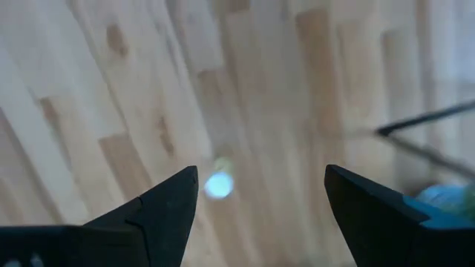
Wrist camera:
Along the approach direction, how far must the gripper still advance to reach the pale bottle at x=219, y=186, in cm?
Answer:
11.8cm.
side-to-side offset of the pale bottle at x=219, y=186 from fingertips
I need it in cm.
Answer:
Left: 3.5cm.
